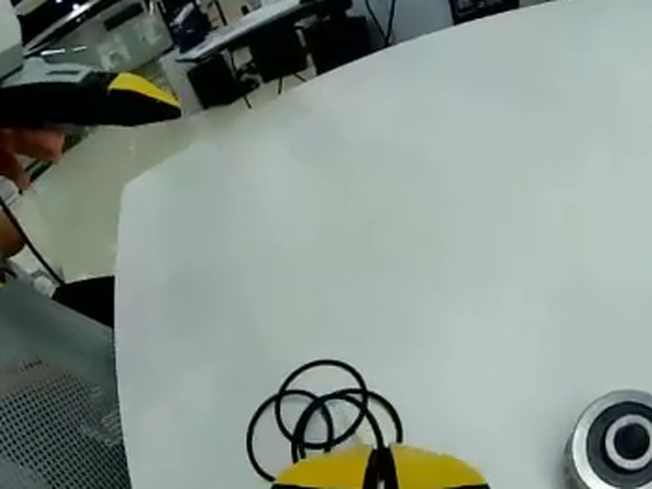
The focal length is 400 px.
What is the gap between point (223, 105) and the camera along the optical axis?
3.56 metres

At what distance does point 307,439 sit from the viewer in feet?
0.50

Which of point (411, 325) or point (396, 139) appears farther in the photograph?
point (396, 139)

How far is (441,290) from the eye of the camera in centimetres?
18.5

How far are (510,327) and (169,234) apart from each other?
28.5 centimetres

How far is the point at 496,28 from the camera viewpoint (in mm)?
511

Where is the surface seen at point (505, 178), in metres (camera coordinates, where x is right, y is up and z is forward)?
(0.114, 0.044, 0.232)

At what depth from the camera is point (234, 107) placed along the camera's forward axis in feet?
11.05

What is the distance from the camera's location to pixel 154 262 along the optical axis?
306 mm

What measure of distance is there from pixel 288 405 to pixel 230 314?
7.7 centimetres

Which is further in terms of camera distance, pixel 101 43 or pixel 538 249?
pixel 101 43

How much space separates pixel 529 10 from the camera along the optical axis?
57.7 cm

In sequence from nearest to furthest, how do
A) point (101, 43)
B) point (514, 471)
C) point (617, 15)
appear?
point (514, 471), point (617, 15), point (101, 43)

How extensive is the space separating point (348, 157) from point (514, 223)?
157 mm

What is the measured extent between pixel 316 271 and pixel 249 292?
4.4 cm

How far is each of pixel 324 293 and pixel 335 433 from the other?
3.18 inches

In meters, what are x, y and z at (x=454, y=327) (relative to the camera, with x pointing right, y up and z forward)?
(0.057, -0.037, 0.167)

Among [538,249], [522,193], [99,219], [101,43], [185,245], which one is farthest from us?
[101,43]

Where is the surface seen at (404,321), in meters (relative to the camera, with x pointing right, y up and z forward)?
(0.036, -0.036, 0.179)

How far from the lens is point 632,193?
182 millimetres

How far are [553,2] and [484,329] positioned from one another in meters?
0.80

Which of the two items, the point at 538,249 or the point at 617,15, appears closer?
the point at 538,249

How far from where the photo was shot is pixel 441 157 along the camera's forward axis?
27.2 centimetres
